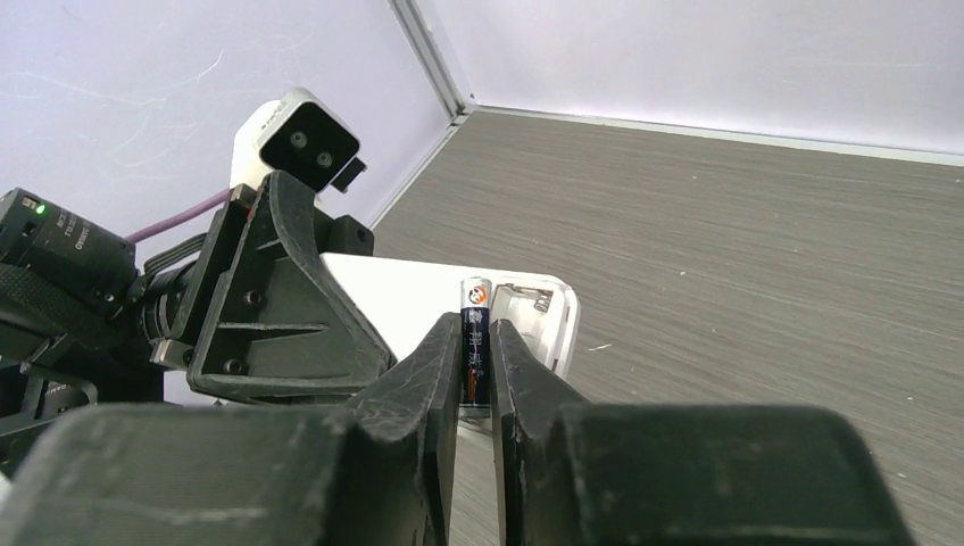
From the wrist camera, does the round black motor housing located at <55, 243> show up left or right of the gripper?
Left
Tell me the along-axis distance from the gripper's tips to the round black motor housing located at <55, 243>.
Approx. 68 mm
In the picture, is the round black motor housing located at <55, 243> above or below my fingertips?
Above
